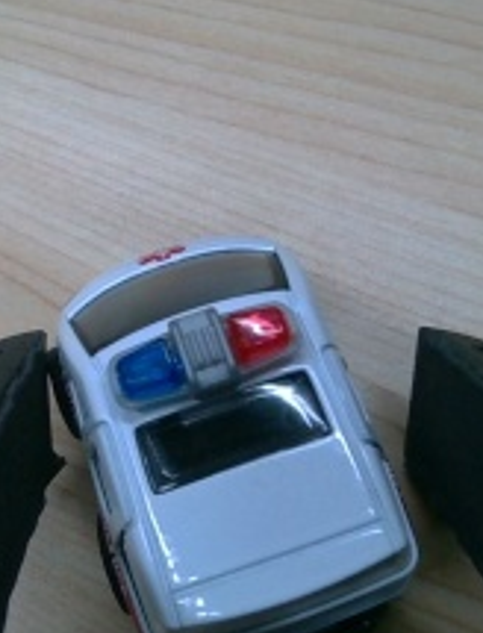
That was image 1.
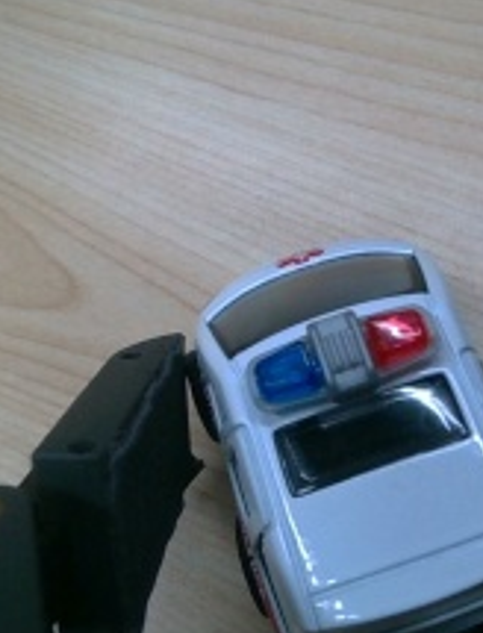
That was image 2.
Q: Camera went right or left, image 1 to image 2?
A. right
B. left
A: B
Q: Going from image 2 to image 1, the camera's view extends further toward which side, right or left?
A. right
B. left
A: A
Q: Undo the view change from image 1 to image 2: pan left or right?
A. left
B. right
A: B
